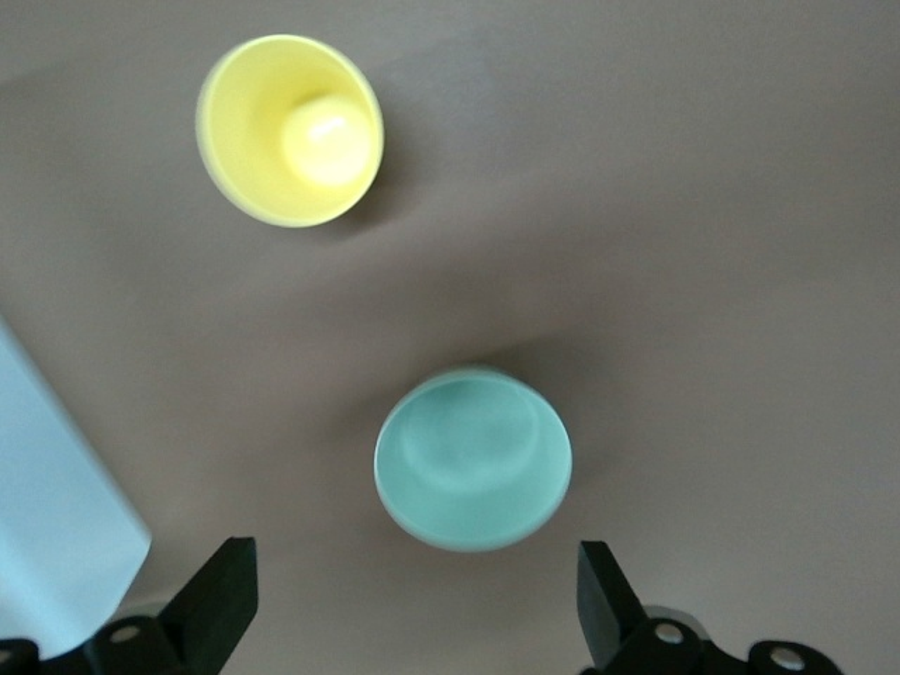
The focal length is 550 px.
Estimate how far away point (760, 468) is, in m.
0.383
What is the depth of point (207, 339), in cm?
34.3
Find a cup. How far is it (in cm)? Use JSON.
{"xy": [288, 113], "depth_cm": 28.5}
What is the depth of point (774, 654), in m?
0.096
